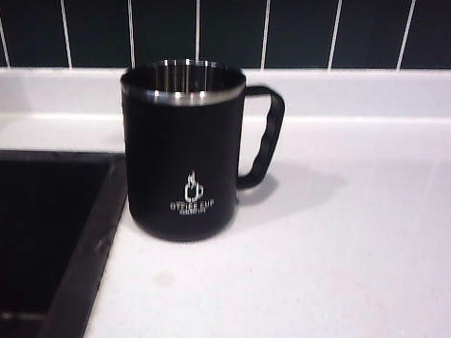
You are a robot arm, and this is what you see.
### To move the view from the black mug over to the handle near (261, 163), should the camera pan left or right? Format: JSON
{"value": "right"}

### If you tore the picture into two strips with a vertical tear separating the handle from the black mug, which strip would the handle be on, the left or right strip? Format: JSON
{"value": "right"}

